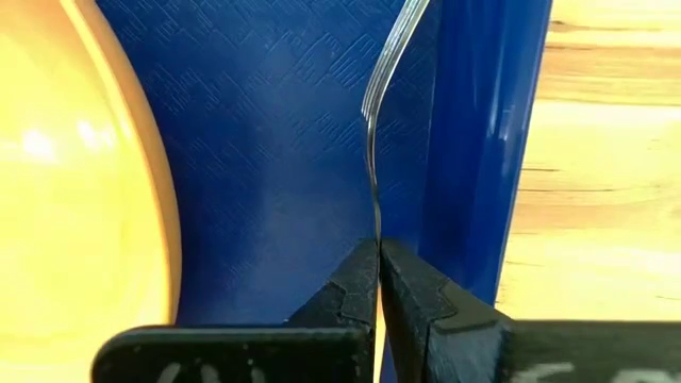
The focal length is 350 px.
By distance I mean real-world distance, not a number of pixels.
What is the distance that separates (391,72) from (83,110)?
107 mm

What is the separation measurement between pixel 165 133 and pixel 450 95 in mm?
98

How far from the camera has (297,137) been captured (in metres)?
0.117

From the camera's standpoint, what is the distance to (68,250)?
14.4 centimetres

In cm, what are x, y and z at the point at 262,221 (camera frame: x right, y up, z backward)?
(-3.2, -1.1, -13.0)

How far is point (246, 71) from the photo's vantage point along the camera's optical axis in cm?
11.2

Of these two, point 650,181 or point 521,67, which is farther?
point 650,181

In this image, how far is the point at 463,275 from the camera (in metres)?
0.104

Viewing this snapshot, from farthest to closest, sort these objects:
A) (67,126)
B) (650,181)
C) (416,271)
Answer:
(67,126), (650,181), (416,271)

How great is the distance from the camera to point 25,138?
130mm

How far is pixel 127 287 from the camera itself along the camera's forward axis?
0.141m

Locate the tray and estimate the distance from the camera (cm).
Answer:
(277, 138), 11.8 cm

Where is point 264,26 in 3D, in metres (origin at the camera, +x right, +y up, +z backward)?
(-0.026, 0.052, -0.107)

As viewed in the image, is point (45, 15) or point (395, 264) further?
point (45, 15)

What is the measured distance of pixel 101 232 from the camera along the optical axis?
137mm

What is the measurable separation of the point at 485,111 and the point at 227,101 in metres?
0.082

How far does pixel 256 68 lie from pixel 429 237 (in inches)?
3.13

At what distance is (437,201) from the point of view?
4.35 inches
